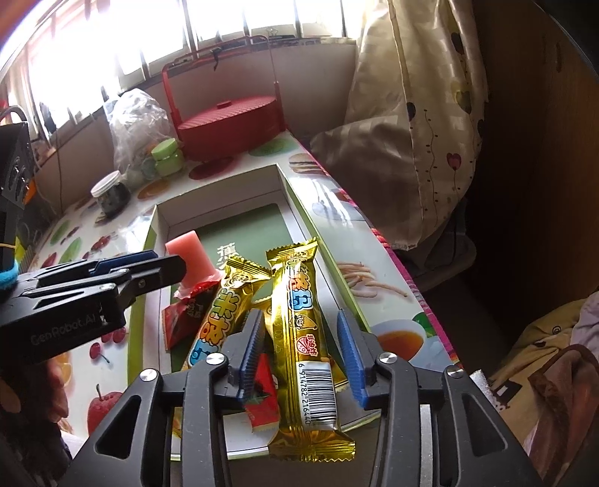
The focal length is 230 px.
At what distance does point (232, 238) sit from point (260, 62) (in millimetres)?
521

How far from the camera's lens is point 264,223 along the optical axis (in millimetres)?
225

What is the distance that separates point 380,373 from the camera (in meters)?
0.07

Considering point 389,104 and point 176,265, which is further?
point 389,104

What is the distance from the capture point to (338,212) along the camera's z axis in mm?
226

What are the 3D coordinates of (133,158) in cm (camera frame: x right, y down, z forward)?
(-33.5, -19.6, 34.8)

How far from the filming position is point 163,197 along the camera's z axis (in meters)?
0.31

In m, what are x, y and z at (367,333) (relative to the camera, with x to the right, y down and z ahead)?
(0.030, 0.034, 0.093)

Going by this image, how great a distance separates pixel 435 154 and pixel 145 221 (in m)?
0.57

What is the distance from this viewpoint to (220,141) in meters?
0.35

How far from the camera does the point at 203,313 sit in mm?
147

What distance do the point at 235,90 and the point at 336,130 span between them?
289 mm

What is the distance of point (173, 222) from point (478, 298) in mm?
888

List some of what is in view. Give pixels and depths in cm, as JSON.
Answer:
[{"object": "gold bar", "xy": [303, 330], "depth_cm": 10.3}]

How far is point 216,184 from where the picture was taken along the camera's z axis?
23.2 centimetres

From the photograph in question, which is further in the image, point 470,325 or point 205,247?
point 470,325

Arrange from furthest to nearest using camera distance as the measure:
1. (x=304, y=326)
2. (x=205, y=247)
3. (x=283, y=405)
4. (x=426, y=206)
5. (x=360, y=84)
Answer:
(x=360, y=84), (x=426, y=206), (x=205, y=247), (x=304, y=326), (x=283, y=405)

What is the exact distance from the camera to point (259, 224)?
0.23 metres
